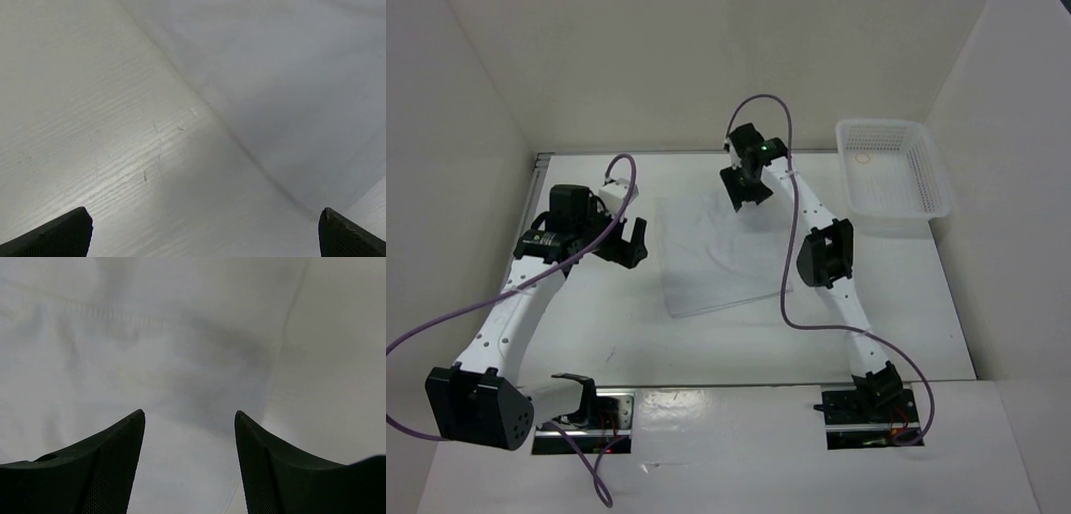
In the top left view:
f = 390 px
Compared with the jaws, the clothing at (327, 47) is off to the right.
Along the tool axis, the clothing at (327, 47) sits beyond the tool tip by 20.8 cm.
